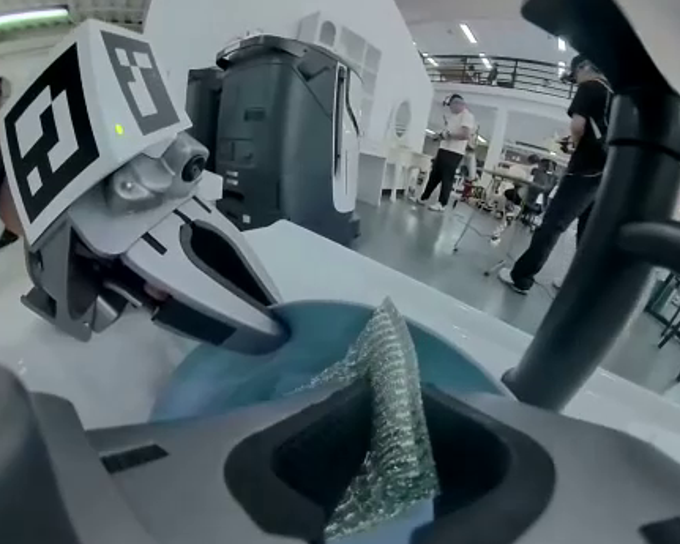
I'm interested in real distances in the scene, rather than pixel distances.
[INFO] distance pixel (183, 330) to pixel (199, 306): 2 centimetres
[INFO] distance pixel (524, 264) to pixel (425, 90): 375 centimetres
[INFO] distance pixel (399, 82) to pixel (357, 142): 253 centimetres
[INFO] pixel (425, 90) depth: 326 centimetres
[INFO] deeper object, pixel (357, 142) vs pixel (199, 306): pixel (357, 142)
